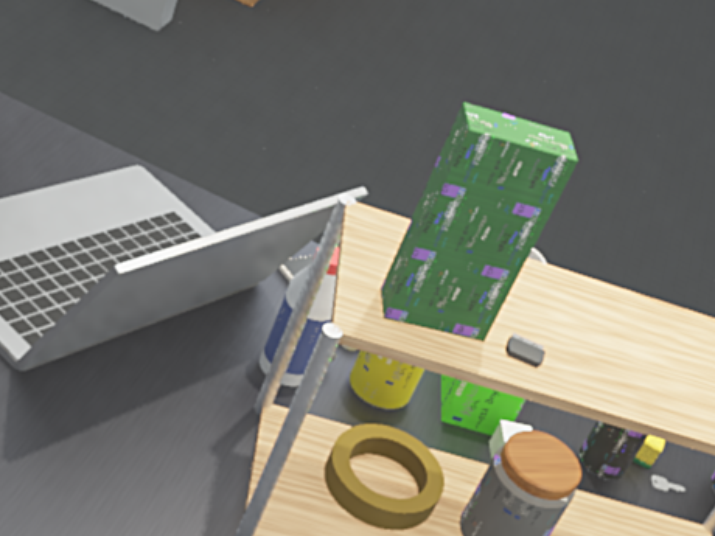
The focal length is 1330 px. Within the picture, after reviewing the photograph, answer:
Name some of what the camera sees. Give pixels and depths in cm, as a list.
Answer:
- jar (519, 499): 115.2 cm
- laptop (75, 241): 137.0 cm
- plug (524, 350): 104.2 cm

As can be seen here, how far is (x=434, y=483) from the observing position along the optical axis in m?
1.229

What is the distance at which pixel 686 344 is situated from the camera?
114.3 centimetres

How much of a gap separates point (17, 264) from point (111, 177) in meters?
0.197

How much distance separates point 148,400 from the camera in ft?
4.082

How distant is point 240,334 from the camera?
136.0 centimetres

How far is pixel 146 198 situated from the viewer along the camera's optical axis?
1468 mm

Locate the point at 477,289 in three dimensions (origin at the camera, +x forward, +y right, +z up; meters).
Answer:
(1.012, 0.092, -0.017)

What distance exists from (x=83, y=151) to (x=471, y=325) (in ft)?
2.121

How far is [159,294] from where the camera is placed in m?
1.228

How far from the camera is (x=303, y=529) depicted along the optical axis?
1.166 meters

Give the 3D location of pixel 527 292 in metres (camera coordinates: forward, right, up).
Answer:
(1.121, 0.144, -0.021)

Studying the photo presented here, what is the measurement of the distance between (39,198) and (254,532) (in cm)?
47.6

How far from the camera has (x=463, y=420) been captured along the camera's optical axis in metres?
1.354
